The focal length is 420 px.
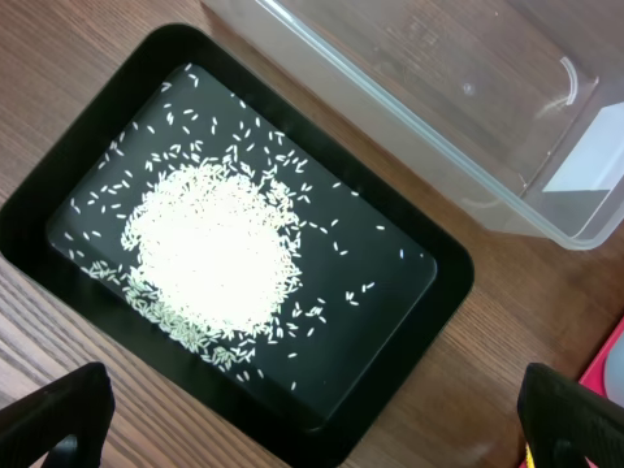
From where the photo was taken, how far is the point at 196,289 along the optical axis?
0.303 m

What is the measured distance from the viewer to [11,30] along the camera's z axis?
0.965 ft

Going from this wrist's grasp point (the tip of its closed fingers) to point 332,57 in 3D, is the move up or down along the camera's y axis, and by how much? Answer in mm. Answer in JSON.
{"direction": "up", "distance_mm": 125}

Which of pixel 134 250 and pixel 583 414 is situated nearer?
pixel 583 414

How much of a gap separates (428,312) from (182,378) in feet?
0.582

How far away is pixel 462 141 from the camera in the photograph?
1.077 feet

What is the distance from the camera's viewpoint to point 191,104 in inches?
11.98

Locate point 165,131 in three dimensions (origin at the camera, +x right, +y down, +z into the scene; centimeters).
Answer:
(-10.4, -7.3, 30.3)

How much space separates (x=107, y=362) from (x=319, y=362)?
15.2 cm

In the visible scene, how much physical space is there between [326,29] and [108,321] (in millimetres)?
261

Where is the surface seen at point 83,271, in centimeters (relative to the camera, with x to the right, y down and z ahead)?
(-16.0, 2.6, 29.8)

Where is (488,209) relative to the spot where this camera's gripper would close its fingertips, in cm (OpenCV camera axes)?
(11.4, -5.0, 17.8)

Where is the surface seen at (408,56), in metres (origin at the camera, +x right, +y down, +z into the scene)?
(0.075, -0.137, 0.324)

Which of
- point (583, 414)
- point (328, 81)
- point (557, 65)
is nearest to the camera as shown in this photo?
point (583, 414)

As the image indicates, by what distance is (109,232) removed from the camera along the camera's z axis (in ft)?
0.982

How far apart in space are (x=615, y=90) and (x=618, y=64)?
2.0 cm

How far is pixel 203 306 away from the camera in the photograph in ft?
0.997

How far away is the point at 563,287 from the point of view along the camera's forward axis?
33.7cm

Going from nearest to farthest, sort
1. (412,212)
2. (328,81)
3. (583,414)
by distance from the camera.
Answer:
(583,414) < (328,81) < (412,212)

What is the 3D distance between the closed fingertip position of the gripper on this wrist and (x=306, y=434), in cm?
24.4

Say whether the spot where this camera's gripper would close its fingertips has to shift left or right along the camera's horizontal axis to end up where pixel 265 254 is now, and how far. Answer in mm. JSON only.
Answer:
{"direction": "left", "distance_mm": 34}

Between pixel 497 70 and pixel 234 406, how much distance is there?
0.322 meters

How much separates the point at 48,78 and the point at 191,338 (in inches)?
8.22

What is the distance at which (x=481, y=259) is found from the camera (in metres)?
0.330

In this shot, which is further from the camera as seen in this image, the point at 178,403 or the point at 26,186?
the point at 178,403

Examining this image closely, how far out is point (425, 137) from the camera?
0.739ft

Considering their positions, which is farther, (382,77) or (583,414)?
(382,77)
